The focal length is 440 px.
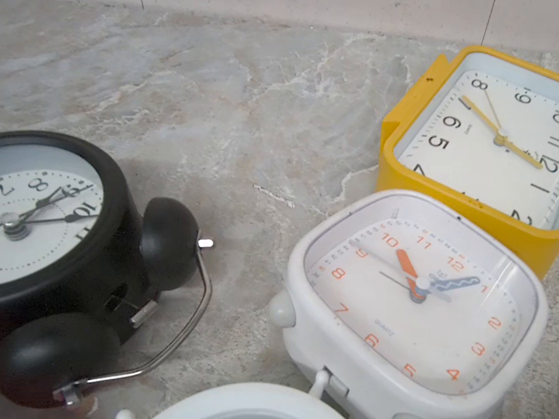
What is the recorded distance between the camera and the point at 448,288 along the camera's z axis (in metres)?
0.17

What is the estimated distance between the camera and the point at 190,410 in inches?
5.24

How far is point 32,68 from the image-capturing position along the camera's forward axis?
13.70 inches

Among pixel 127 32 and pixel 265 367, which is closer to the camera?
pixel 265 367

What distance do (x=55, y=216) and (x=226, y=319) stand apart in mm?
74

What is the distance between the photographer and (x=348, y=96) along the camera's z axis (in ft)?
1.08

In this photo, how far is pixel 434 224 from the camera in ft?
0.62

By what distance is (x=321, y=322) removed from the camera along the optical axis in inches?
5.60

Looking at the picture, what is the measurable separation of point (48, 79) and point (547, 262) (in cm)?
33.1

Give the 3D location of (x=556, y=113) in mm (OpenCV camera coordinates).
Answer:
(184, -60, 264)

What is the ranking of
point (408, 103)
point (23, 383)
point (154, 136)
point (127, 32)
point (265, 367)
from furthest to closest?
point (127, 32) → point (154, 136) → point (408, 103) → point (265, 367) → point (23, 383)

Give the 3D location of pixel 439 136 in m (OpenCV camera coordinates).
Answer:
(0.095, -0.040, 0.247)

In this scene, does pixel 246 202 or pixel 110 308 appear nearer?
pixel 110 308

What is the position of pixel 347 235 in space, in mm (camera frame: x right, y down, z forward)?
(30, 11, 182)

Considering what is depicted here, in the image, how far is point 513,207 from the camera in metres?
0.21

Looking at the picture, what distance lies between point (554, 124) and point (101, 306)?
268 millimetres

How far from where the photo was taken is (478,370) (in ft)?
0.46

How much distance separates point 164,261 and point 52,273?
0.04 metres

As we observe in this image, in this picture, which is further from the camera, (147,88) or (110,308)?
(147,88)

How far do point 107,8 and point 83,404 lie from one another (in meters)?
0.33

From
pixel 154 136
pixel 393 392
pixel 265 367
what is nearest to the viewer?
pixel 393 392

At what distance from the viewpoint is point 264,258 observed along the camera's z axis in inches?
8.84

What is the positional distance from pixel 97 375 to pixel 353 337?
0.305 feet
